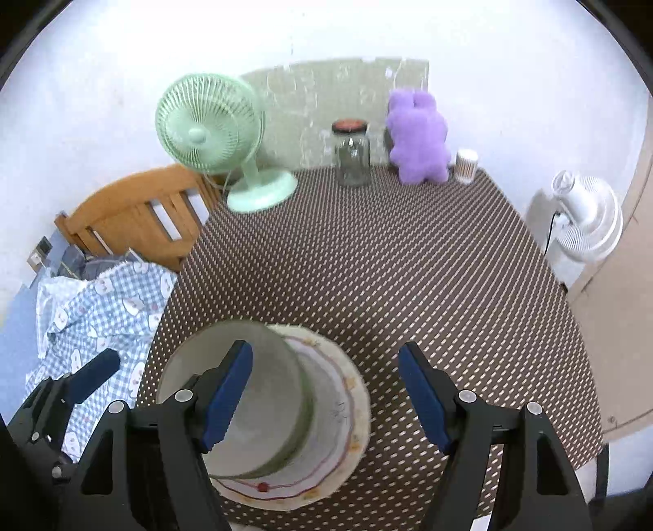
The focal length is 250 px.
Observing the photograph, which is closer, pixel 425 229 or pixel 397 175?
pixel 425 229

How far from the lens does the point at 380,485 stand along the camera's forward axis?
0.631 feet

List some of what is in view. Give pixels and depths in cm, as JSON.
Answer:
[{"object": "grey-green bowl", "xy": [272, 413], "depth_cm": 14.4}, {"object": "cream plate", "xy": [351, 413], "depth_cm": 20.7}]

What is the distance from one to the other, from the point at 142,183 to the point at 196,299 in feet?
1.69

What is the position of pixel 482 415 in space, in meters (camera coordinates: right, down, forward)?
(0.051, 0.044, 0.060)

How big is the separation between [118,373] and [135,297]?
11.94 inches

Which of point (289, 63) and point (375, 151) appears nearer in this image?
point (289, 63)

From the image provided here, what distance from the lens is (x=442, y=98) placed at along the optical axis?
430mm

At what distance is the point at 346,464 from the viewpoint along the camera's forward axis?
181 millimetres

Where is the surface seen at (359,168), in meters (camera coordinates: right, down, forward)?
(0.072, -0.225, 0.473)

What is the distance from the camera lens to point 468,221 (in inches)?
16.44

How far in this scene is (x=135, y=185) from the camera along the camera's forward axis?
584mm

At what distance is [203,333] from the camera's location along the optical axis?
7.56 inches

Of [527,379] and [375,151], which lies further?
[375,151]

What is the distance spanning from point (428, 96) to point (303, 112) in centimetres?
29.3

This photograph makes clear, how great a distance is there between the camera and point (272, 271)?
1.305ft

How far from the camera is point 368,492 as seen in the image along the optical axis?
18.9 centimetres

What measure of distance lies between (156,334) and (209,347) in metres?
0.25
